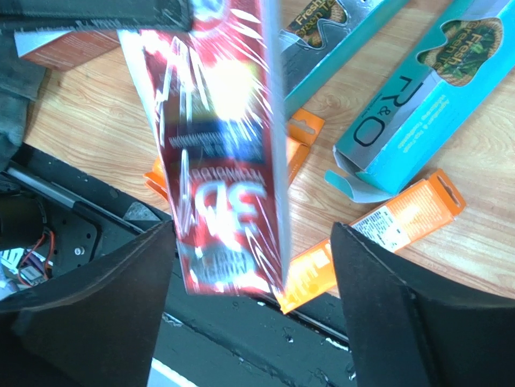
(1) How far does the hand need to go straight ahead to be even with the orange box seen at (425, 207)? A rough figure will do.
Solution: Approx. 3 inches.
(2) Current distance from fingertips to the teal box seen at (485, 33)? A rough figure will do.
Solution: Roughly 8 inches.
(3) Give me the side offset to the orange box seen at (425, 207), measured from the fingertips. A rough figure will do.
Solution: It comes to 5 inches right.
